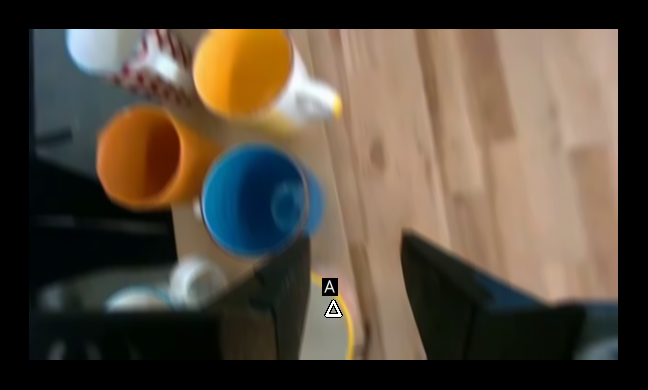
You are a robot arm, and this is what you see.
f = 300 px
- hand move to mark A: left by 1 cm, then down by 9 cm, then forward by 7 cm
